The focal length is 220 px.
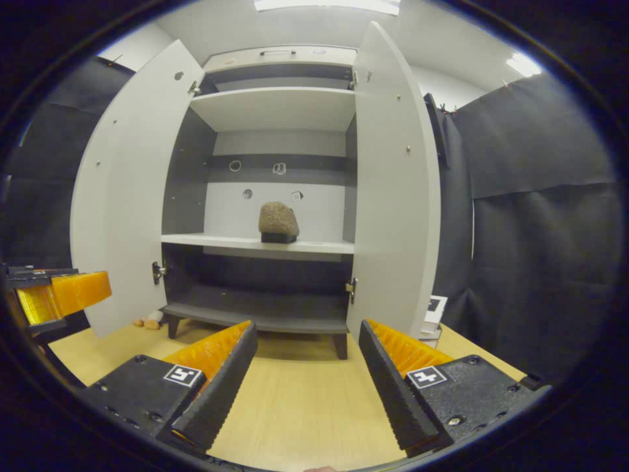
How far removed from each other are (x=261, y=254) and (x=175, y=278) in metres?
0.300

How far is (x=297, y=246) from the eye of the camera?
1.346 ft

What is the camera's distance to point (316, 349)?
0.477 m

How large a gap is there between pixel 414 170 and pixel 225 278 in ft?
2.263

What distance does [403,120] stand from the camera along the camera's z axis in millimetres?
204

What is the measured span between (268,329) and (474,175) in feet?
4.084

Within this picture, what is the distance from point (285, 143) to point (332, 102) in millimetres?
252

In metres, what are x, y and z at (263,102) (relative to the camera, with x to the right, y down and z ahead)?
(-0.141, -0.436, 0.474)

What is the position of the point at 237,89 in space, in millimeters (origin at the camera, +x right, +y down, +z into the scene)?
(-271, -605, 539)

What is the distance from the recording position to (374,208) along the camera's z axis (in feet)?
1.045

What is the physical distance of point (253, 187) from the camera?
0.671 m

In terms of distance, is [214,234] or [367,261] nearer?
[367,261]

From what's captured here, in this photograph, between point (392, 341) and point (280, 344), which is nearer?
point (392, 341)

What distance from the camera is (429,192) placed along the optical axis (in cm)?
17.0

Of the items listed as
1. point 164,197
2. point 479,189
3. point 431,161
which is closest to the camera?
point 431,161

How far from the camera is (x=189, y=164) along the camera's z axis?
0.513 m

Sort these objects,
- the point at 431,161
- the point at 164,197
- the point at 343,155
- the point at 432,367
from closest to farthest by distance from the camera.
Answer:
the point at 432,367 < the point at 431,161 < the point at 164,197 < the point at 343,155

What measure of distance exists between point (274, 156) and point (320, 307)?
1.851 feet

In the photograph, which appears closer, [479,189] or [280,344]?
[280,344]

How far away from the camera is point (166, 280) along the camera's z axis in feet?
1.392

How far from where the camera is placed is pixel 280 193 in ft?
2.214

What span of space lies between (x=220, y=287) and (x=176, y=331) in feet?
0.746

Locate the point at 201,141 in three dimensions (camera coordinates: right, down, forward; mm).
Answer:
(-367, -354, 551)
